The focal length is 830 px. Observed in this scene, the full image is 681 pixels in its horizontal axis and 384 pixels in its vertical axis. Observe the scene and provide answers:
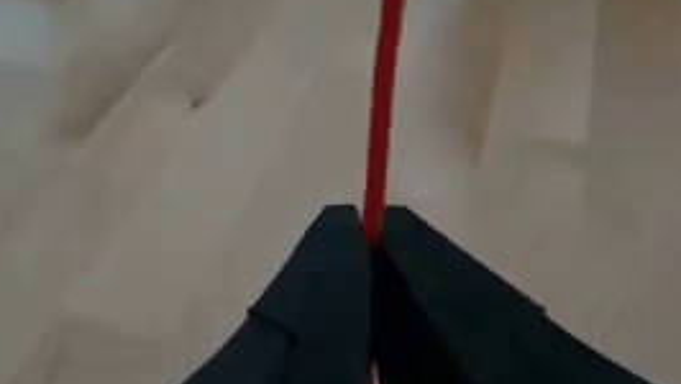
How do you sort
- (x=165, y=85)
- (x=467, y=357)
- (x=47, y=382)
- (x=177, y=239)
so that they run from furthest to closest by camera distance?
(x=165, y=85), (x=177, y=239), (x=47, y=382), (x=467, y=357)

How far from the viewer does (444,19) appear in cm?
44.2

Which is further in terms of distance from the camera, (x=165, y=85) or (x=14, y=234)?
(x=165, y=85)

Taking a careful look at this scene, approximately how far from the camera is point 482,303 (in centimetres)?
7.6

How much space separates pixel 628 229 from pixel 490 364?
0.901 ft

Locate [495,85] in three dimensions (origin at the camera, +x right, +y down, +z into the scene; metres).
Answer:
(0.073, -0.051, 0.396)

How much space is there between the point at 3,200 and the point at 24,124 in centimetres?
5.5

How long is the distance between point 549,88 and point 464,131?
55 millimetres

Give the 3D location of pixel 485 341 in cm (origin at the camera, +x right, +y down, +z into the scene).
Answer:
(1.1, 1.2, 6.9)

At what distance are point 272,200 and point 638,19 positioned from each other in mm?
231

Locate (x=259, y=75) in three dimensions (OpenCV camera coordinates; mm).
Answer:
(-40, -58, 404)

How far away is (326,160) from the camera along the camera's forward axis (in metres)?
0.354

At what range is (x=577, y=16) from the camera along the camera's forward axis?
44.2cm

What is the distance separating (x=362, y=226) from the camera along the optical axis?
0.097 metres

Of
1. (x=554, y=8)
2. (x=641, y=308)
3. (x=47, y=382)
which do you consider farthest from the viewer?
(x=554, y=8)

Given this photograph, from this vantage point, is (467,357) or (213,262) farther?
(213,262)

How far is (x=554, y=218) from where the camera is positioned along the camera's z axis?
32.6cm

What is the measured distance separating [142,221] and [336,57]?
14.1cm

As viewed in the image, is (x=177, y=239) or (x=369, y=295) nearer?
(x=369, y=295)

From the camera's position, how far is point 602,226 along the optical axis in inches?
12.75

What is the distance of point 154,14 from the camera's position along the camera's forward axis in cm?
45.2

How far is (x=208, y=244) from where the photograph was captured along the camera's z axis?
12.50 inches

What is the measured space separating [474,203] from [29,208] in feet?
0.589
